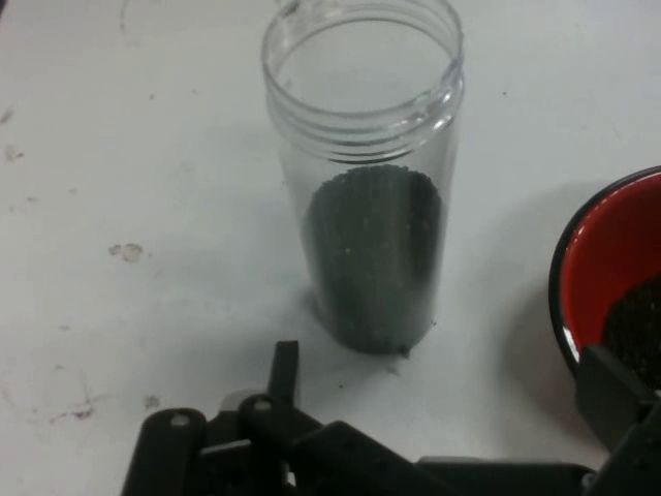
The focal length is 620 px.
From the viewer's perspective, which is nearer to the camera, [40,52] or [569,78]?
[569,78]

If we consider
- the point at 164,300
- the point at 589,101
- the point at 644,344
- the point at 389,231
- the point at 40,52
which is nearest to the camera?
the point at 389,231

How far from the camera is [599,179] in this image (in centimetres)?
36.8

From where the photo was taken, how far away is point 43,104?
0.44 m

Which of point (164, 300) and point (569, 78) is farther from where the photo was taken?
point (569, 78)

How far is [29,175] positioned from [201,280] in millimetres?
148

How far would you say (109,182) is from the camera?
1.313 ft

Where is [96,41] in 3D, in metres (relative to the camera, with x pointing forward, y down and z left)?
(0.470, -0.153, 0.174)

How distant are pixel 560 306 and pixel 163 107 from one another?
0.29 meters

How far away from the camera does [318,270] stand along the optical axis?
0.27m

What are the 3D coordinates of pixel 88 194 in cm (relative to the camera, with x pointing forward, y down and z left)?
(39.6, -3.3, 15.3)

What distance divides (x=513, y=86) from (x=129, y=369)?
11.58 inches

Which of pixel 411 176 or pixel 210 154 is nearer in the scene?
pixel 411 176

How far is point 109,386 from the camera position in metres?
0.33

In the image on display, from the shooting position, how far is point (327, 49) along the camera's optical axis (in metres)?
0.21

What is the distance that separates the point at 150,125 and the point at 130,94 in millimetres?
35

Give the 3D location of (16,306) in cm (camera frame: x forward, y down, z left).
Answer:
(35.9, 3.4, 17.9)

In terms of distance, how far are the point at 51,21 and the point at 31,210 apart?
0.18m

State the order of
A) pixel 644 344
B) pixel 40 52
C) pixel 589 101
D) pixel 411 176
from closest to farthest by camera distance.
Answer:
pixel 411 176 → pixel 644 344 → pixel 589 101 → pixel 40 52

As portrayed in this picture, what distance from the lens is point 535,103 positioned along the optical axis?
1.320 feet

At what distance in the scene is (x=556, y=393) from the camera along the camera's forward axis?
0.31 m

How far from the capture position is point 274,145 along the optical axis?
40.4 cm

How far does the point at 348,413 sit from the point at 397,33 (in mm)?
185
